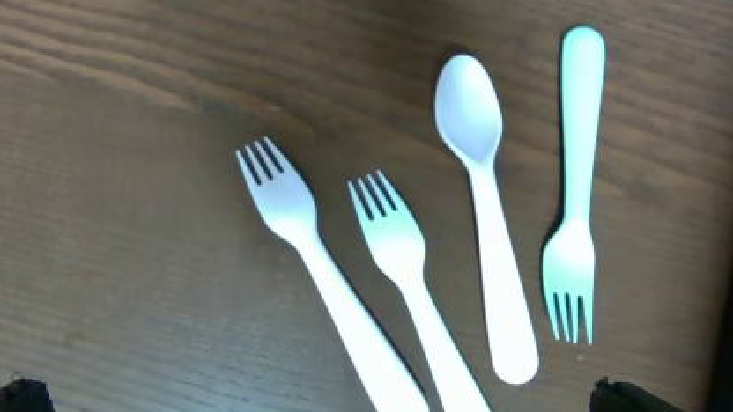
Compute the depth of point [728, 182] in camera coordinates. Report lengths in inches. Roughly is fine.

approximately 12 inches

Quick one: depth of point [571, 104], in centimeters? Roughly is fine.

approximately 30 centimeters

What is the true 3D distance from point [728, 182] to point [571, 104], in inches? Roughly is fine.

approximately 4 inches

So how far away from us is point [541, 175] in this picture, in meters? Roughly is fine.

approximately 0.30 meters

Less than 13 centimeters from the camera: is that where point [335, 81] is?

no

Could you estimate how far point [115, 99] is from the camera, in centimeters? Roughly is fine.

approximately 28 centimeters

